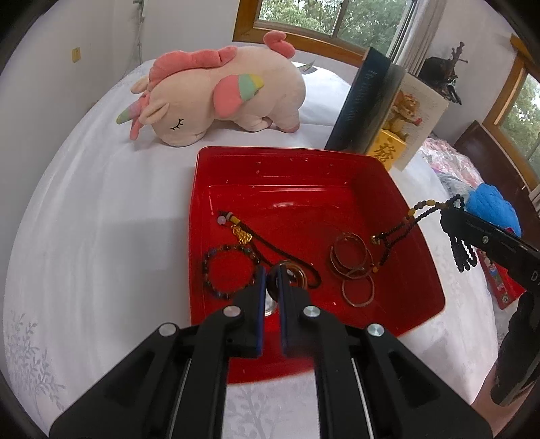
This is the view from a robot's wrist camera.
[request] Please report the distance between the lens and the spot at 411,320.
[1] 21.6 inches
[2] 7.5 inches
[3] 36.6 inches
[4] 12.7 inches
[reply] 2
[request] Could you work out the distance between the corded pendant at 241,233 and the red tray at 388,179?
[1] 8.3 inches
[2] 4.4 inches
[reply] 1
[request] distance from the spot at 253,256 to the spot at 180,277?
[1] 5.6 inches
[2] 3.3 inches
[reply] 2
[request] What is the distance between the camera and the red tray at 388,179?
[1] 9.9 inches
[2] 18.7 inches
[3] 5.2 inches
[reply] 1
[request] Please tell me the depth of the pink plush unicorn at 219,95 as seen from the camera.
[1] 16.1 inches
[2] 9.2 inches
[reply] 2
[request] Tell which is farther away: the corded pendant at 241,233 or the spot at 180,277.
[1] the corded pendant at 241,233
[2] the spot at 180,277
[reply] 1
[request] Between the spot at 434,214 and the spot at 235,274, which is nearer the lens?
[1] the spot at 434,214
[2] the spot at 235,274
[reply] 2
